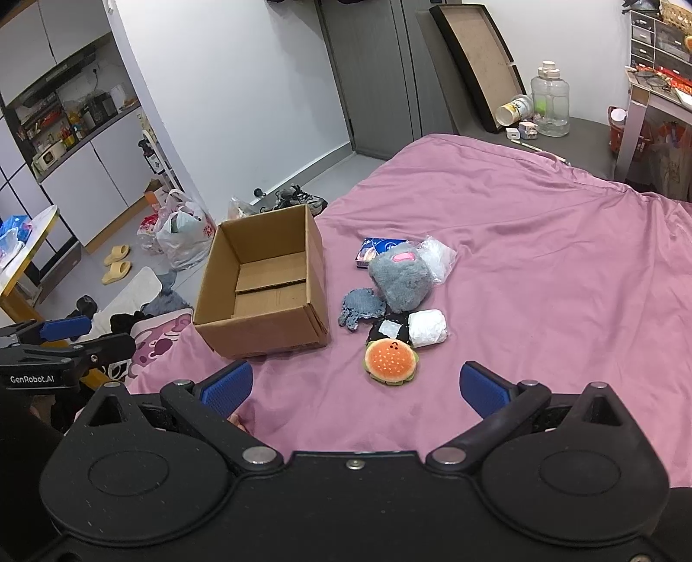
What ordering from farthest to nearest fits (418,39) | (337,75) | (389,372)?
(337,75)
(418,39)
(389,372)

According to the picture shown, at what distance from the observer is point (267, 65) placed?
121.2cm

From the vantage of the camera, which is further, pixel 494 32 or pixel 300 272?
pixel 494 32

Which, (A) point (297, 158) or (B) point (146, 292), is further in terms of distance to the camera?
(A) point (297, 158)

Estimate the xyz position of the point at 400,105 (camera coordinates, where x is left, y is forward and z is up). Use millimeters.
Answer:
(-216, 1376, 868)

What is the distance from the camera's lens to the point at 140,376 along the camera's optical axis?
0.44 metres

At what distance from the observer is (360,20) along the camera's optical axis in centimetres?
112.1

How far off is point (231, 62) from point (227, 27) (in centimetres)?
18.2

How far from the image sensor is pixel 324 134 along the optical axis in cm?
164.1

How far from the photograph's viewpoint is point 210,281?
43.9cm

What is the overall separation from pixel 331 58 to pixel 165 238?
4.074ft

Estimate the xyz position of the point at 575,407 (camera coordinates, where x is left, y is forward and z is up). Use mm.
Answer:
(-58, 66, -32)

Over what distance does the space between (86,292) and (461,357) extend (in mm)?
2218

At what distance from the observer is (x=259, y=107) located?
130.6cm

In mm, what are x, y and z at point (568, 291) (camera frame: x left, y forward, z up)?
(-294, 379, -8)

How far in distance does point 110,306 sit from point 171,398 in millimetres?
1782

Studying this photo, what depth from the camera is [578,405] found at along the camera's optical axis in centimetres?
6.6

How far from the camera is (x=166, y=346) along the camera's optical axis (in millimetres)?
974

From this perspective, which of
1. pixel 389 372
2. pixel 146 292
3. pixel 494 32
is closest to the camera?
pixel 389 372

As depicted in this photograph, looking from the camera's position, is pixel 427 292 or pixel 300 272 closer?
pixel 427 292

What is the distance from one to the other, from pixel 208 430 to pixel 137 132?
2.61 m

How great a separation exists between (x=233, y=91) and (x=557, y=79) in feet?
4.13

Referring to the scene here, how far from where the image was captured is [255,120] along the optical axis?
1324mm
